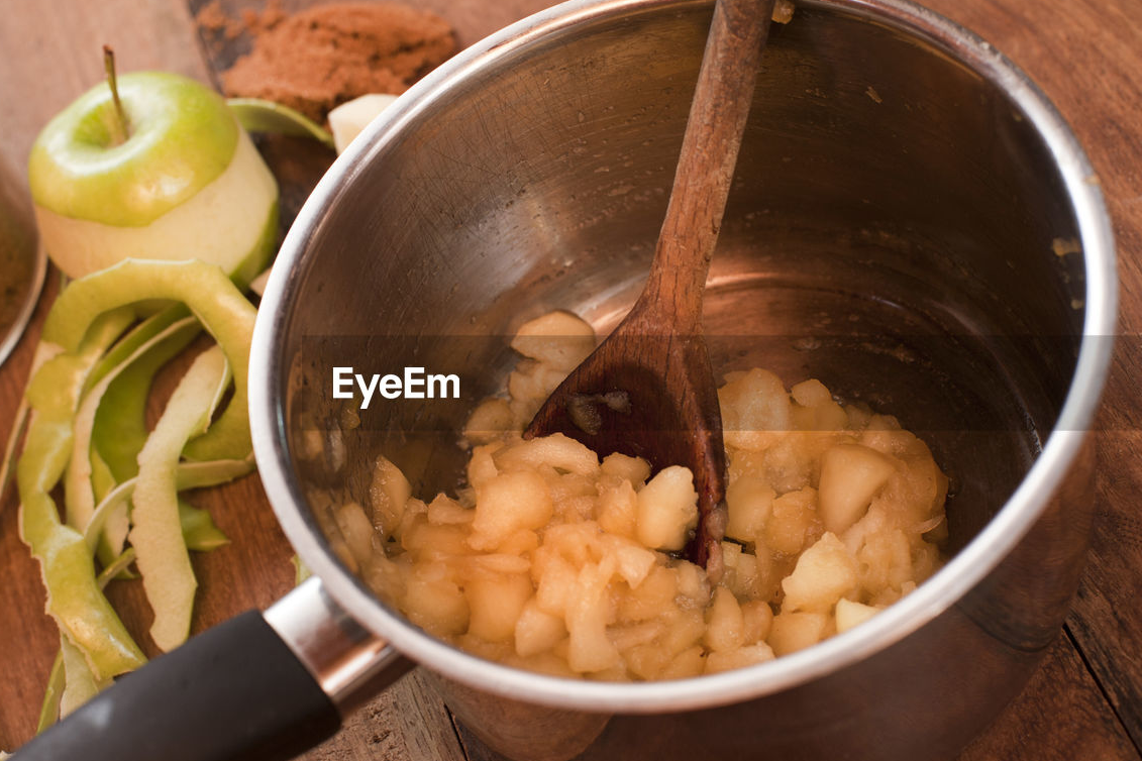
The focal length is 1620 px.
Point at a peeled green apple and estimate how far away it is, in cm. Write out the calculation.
Position in the image: (150, 180)
Edge pixels: (29, 161), (275, 198)
Apparent span = √((275 - 29)² + (198 - 161)²) = 249 px
True span ≈ 6.4 cm
Distance = focal length · true span / apparent span = 1620 · 6.4 / 249 = 41.6 cm
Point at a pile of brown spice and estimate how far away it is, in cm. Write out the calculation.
Position in the image: (333, 52)
Edge pixels: (224, 73), (454, 44)
Apparent span = √((454 - 224)² + (73 - 44)²) = 232 px
True span ≈ 6.5 cm
Distance = focal length · true span / apparent span = 1620 · 6.5 / 232 = 45.4 cm
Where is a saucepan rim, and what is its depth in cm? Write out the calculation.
Position in the image: (824, 650)
Edge pixels: (269, 495), (1109, 237)
Apparent span = √((1109 - 269)² + (495 - 237)²) = 879 px
True span ≈ 15.5 cm
Distance = focal length · true span / apparent span = 1620 · 15.5 / 879 = 28.6 cm
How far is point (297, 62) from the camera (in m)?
0.454
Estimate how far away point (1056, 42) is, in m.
0.407
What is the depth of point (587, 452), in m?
0.358
